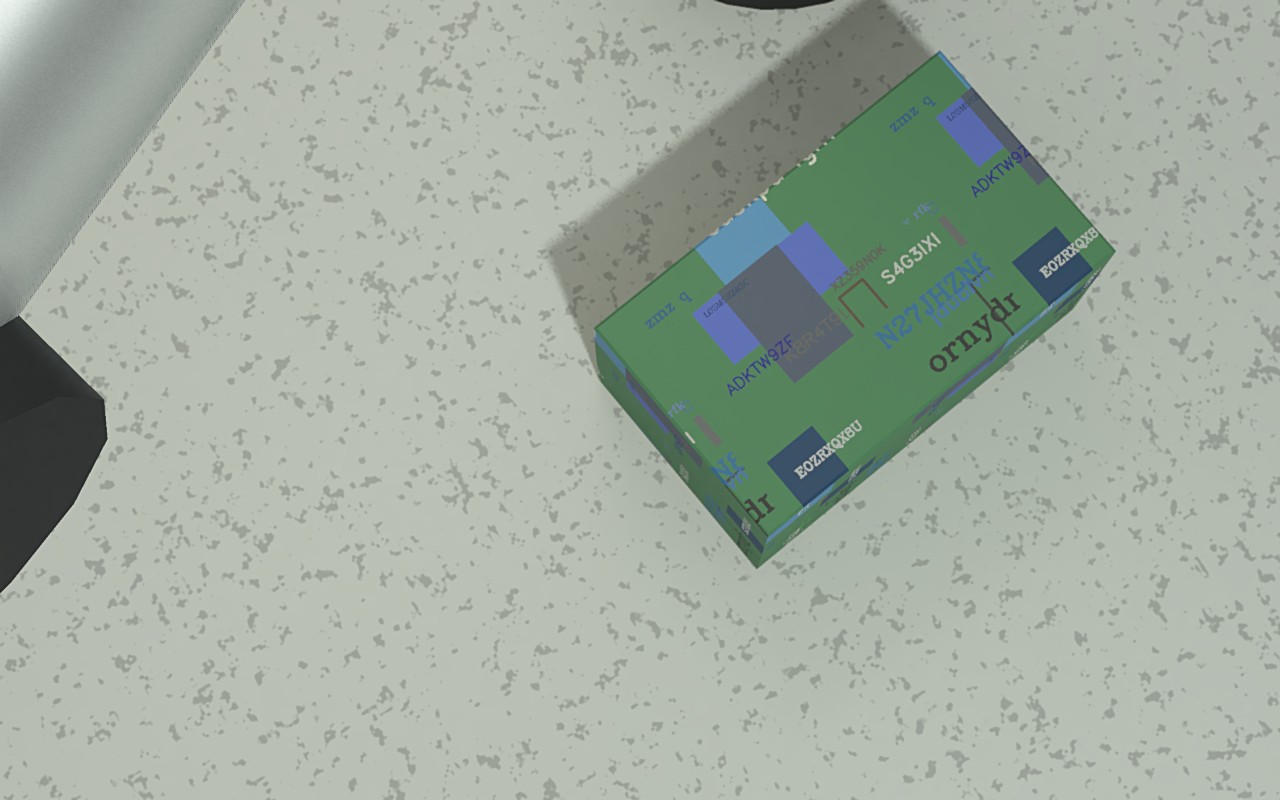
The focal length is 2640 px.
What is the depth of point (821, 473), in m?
0.673
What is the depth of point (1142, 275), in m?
0.756
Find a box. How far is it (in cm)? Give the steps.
Location: (848, 308)
Endpoints: (664, 457), (1031, 155)
Span in pixels = √((1031 − 664)² + (457 − 155)²) = 475 px
Actual span ≈ 13.0 cm
Distance from the camera = focal length × actual span ÷ span in pixels = 2640 × 13.0 ÷ 475 = 72.3 cm
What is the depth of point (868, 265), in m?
0.682
